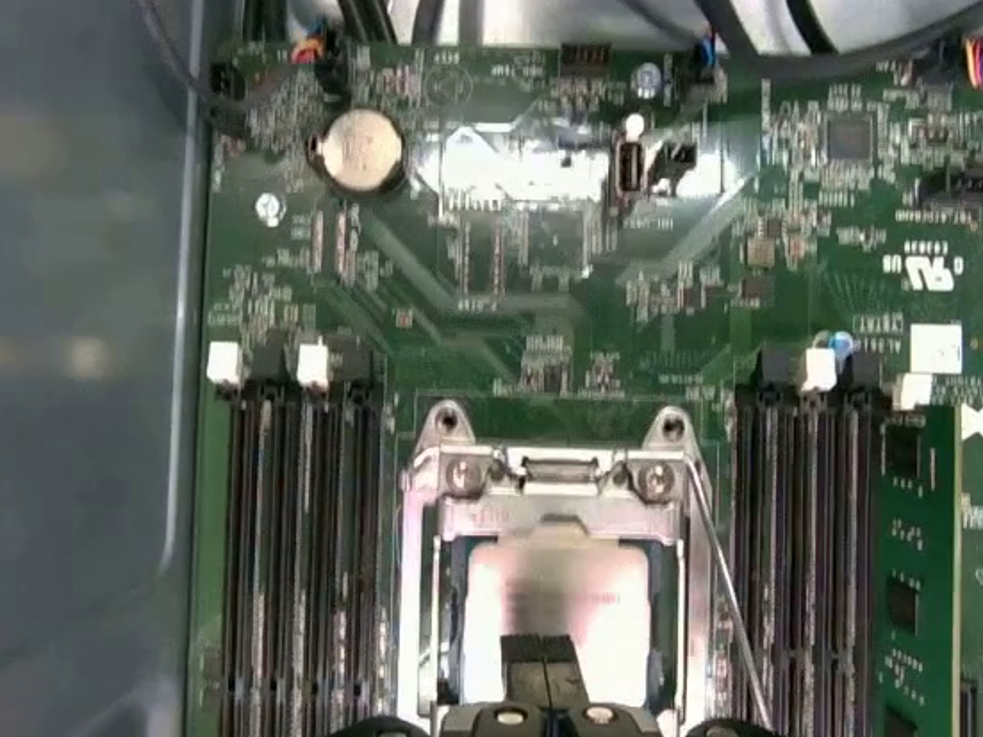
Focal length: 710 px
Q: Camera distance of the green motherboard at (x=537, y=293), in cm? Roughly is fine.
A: 18 centimetres
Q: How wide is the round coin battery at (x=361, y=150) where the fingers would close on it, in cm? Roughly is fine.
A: 2 centimetres
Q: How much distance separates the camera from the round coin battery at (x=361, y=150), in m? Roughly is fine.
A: 0.17 metres
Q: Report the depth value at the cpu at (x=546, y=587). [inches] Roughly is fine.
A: 7 inches
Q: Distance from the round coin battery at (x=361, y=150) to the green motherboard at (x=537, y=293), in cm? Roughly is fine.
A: 6 centimetres
